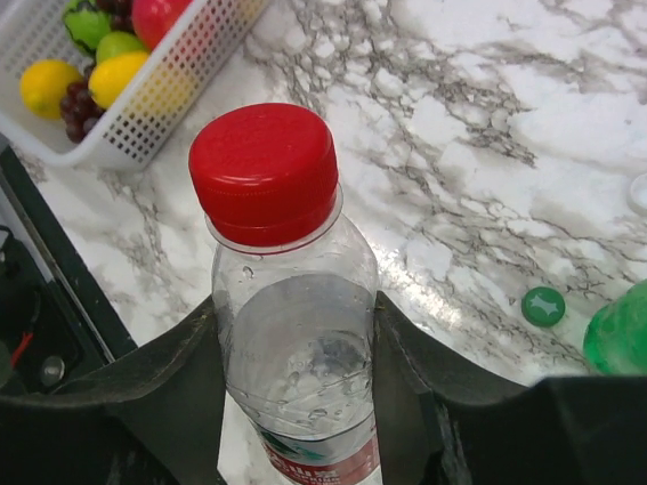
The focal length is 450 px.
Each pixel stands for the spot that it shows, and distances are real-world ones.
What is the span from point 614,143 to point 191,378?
15.71 inches

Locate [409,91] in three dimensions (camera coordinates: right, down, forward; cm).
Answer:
(8.4, -14.9, 44.2)

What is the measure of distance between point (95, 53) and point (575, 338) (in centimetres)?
58.5

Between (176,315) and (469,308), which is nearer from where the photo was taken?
(469,308)

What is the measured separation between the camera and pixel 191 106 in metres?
0.521

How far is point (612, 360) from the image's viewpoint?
0.274 metres

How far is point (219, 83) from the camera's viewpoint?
0.520 m

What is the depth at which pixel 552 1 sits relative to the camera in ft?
1.397

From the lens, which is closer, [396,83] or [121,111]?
[121,111]

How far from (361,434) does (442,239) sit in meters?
0.263

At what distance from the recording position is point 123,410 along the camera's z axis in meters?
0.061

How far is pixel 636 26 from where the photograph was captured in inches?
15.48

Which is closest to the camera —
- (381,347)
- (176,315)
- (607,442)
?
(607,442)

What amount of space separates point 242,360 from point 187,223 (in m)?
0.374

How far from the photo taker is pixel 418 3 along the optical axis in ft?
1.548

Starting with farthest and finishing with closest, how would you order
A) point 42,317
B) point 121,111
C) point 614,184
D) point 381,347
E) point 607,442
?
point 42,317, point 121,111, point 614,184, point 381,347, point 607,442

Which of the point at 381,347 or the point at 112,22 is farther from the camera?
the point at 112,22

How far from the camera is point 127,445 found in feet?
0.204

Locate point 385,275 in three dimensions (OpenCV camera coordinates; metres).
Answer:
(0.053, 0.029, 0.390)

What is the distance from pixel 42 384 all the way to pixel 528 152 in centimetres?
52.6

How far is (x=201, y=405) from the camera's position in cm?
10.1

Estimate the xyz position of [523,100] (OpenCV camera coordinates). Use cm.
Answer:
(18.0, -12.8, 40.3)

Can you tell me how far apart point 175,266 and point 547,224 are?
0.350 m
